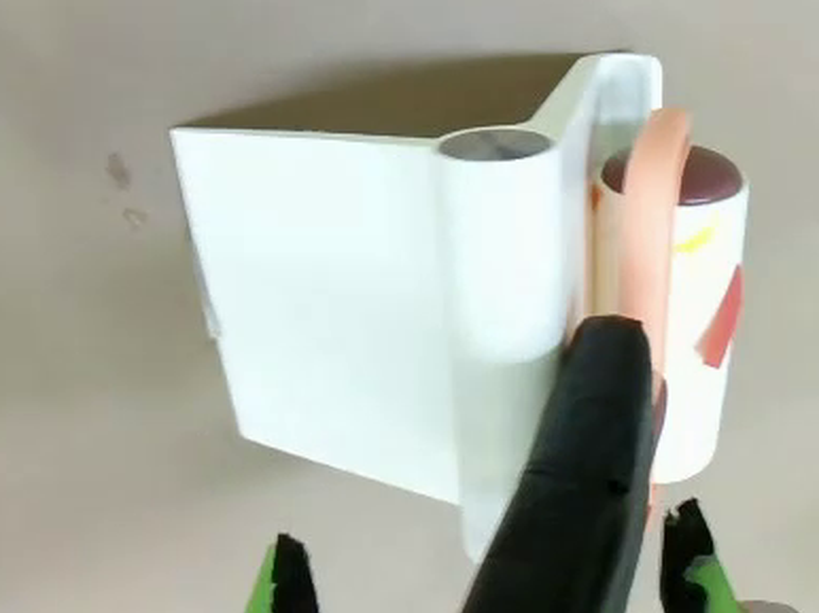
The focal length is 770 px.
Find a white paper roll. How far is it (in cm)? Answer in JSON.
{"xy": [501, 177], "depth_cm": 14.0}
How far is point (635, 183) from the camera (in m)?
0.17
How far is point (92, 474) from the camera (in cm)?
23.9
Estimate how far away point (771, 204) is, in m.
0.28
